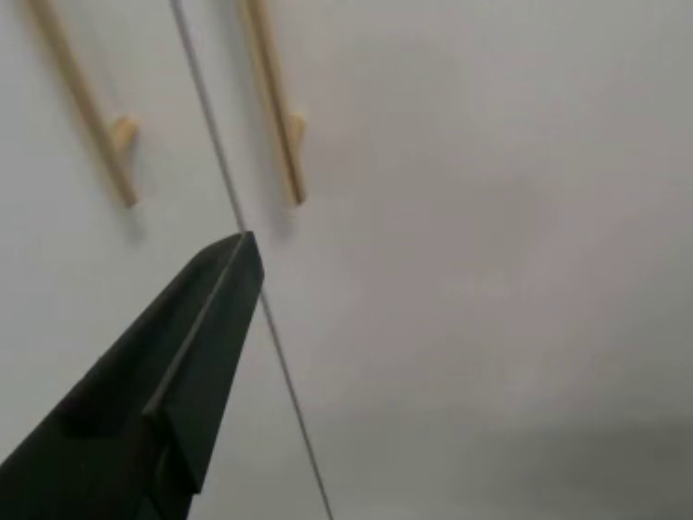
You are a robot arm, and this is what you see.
How far away does the pale cabinet door at (483, 155) sit from the point where this was shot? Answer in a sentence.
Answer: Looking through the camera, the pale cabinet door at (483, 155) is about 29.7 cm away.
How far away does the slim gold bar handle at (269, 71) sit from the point where this was shot? Answer in a sentence.
Answer: Looking through the camera, the slim gold bar handle at (269, 71) is about 26.3 cm away.
How far away does pixel (92, 323) sit from the point where this was shot? Answer in a sentence.
Answer: Looking through the camera, pixel (92, 323) is about 42.0 cm away.
How far away does pixel (28, 146) sit from the point where this was shot? Answer in a sentence.
Answer: Looking through the camera, pixel (28, 146) is about 32.6 cm away.
